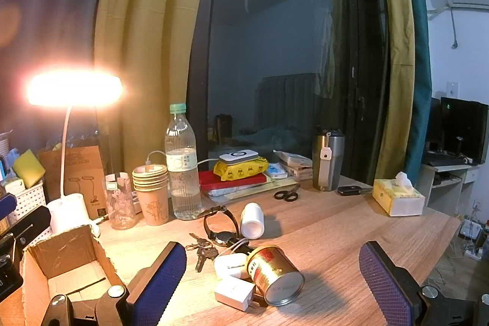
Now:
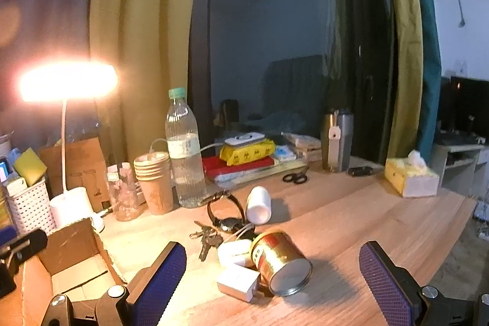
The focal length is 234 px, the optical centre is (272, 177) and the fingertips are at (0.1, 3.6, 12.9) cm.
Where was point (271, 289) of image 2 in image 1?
[266, 299]
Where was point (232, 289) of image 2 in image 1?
[229, 299]
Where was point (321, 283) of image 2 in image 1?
[312, 295]
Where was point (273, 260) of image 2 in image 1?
[268, 272]
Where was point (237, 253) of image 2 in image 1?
[233, 266]
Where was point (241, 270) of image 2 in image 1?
[237, 281]
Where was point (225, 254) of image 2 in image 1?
[221, 266]
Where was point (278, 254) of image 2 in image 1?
[273, 267]
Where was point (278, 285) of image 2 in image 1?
[272, 296]
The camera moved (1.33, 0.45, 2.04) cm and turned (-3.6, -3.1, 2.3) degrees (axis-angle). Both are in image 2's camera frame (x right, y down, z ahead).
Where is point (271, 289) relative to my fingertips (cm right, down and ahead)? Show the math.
Match in image 1: (266, 299)
Lens distortion: noticeable, but triangulation still works here
Without the rotation = (266, 299) rotated by (3.6, 3.1, -2.3) degrees = (283, 281)
Shift in x = 283 - 271 = 12 px
Pixels from centre = 283 - 272 = 11 px
Depth = (focal length · move right - pixels from centre · move ahead) / shift = (234 · 1.33 - 11 · 2.04) / 12 = (311.22 - 22.44) / 12 = 288.78 / 12 = 24.1 cm
Right of the camera ≈ -0.1 cm
Down from the camera ≈ 12.6 cm
From the fingertips = (right, down, depth) - fingertips = (-0.1, 12.6, 24.1) - (0.1, 3.6, 12.9) = (-0.2, 9.0, 11.2) cm
Between the fingers? no
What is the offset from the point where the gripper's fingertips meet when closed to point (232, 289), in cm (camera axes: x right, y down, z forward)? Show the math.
Match in image 1: (229, 299)
Lens distortion: noticeable, but triangulation still works here
Without the rotation = (229, 299) rotated by (3.6, 3.1, -2.3) degrees = (247, 281)
Shift in x = 247 - 232 = 15 px
Pixels from centre = 247 - 272 = -25 px
Depth = (focal length · move right - pixels from centre · move ahead) / shift = (234 · 1.33 - (-25) · 2.04) / 15 = (311.22 - (-51)) / 15 = 362.22 / 15 = 24.1 cm
Right of the camera ≈ -4.6 cm
Down from the camera ≈ 12.8 cm
From the fingertips = (right, down, depth) - fingertips = (-4.6, 12.8, 24.1) - (0.1, 3.6, 12.9) = (-4.7, 9.2, 11.2) cm
Between the fingers? no
